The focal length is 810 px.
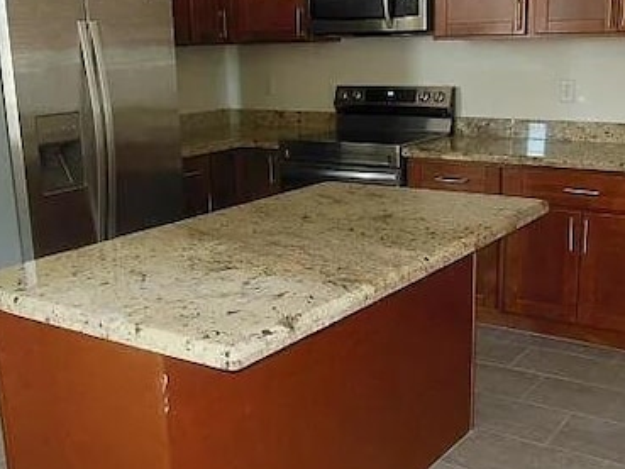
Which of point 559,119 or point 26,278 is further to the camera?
point 559,119

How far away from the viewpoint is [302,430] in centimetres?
204

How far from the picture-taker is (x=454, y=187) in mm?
3946

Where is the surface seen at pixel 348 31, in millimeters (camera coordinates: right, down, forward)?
(191, -1091, 4345)

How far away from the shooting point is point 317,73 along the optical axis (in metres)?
5.05

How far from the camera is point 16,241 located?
341 centimetres

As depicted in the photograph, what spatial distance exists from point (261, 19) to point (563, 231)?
2.19 meters

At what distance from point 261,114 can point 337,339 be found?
11.2 ft

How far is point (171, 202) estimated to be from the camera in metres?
3.97

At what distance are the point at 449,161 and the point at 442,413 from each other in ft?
5.10

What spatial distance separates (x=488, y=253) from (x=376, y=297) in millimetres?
2333

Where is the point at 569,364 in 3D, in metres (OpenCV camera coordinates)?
(1.13, 0.58, 3.53)

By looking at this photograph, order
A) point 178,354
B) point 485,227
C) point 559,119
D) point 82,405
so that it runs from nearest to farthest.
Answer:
point 178,354, point 82,405, point 485,227, point 559,119

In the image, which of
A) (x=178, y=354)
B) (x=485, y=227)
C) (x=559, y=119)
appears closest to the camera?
(x=178, y=354)

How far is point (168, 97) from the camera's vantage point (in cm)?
385

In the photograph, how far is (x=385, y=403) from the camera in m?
2.37

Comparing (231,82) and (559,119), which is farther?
(231,82)

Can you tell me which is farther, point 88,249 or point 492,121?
point 492,121

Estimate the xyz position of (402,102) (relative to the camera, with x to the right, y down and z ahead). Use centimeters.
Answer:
(52, -76, 466)

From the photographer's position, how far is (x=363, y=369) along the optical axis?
7.36 feet

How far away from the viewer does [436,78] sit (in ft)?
15.0

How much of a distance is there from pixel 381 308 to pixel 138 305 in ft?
2.83

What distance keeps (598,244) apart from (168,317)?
258 cm
